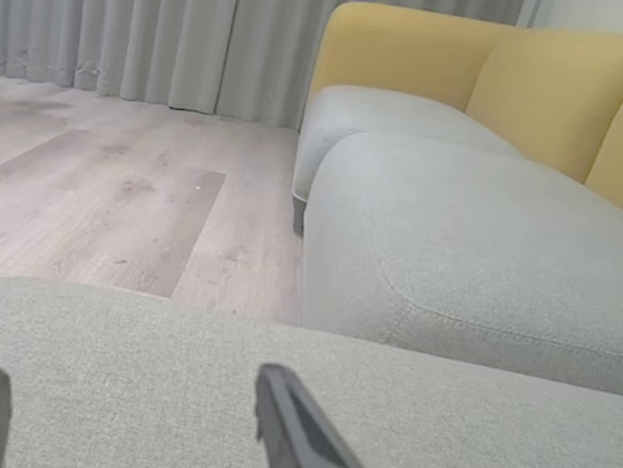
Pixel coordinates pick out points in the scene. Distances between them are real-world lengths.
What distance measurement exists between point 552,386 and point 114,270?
3.579ft

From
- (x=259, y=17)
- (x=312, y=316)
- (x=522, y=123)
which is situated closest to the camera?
(x=312, y=316)

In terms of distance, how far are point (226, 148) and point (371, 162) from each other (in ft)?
5.638

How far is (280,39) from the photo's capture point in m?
3.805

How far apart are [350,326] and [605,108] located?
1269 mm

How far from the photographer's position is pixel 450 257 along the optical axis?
0.825m

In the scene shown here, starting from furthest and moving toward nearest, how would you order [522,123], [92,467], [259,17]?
1. [259,17]
2. [522,123]
3. [92,467]

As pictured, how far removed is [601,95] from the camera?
5.968 feet

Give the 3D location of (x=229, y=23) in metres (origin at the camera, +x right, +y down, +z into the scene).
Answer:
(-0.467, -1.170, 3.759)

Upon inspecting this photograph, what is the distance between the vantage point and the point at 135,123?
3151 millimetres

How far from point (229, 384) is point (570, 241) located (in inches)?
28.01

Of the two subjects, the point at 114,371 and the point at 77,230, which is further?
the point at 77,230

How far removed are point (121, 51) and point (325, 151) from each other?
2.338 metres

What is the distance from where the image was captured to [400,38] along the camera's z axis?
116.52 inches

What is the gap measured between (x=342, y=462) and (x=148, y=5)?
155.45 inches

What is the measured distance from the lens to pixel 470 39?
291.4 cm

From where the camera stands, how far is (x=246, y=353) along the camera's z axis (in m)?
0.436

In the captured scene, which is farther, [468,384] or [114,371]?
[468,384]

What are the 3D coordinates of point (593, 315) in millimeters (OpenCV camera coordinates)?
(291, 91, 765)

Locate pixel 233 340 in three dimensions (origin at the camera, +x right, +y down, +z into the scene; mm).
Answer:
(-54, 76, 457)

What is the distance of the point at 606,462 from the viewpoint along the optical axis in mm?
408

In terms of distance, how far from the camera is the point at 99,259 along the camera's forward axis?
4.780 feet

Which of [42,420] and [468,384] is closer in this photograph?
[42,420]
